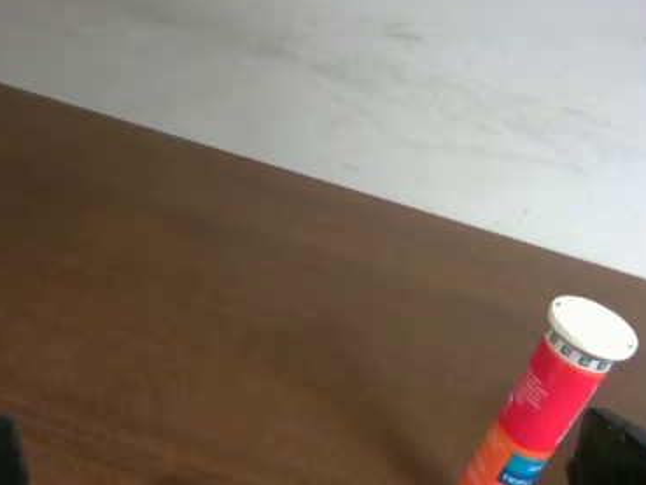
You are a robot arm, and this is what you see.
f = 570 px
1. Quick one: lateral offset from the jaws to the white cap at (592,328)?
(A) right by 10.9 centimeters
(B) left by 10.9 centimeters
A
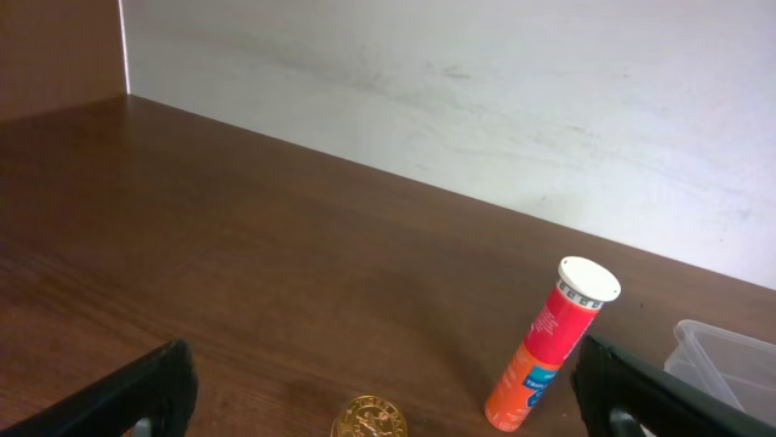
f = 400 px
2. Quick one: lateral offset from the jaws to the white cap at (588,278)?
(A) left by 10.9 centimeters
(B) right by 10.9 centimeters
B
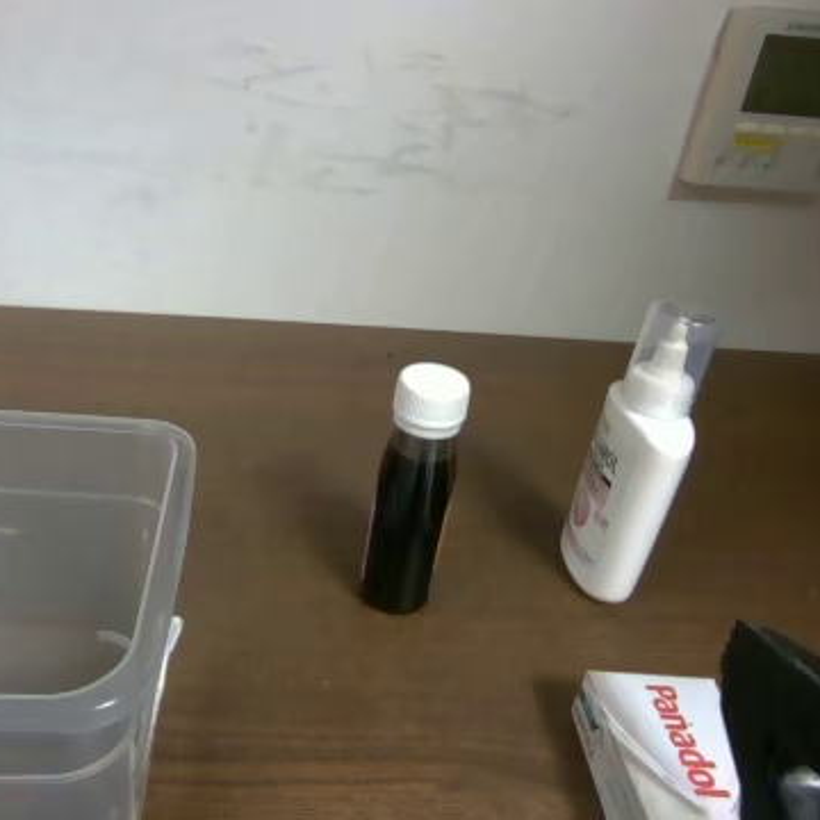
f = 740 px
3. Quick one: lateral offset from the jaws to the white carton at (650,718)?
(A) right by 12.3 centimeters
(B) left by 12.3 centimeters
A
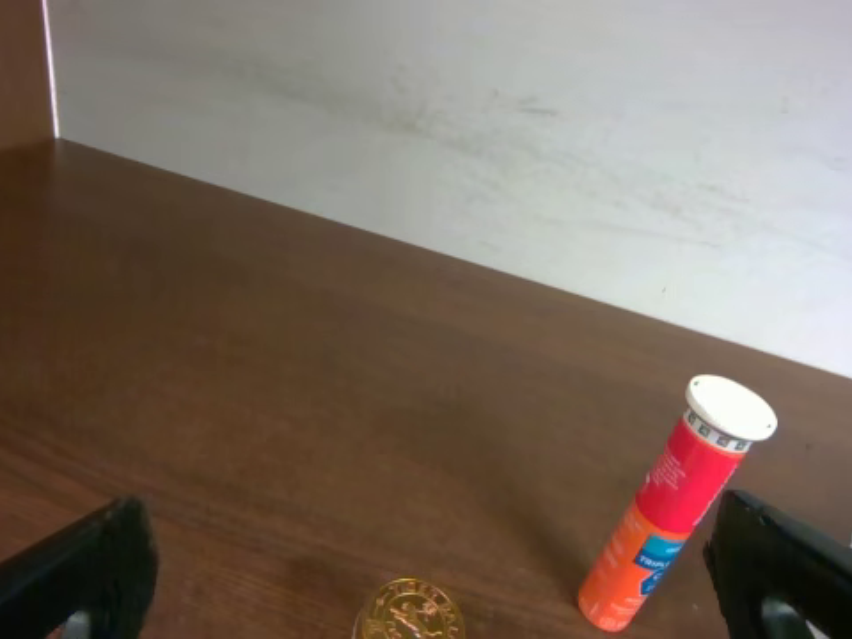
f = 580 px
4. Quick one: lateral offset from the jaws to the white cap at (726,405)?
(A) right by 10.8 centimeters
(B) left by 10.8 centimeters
A
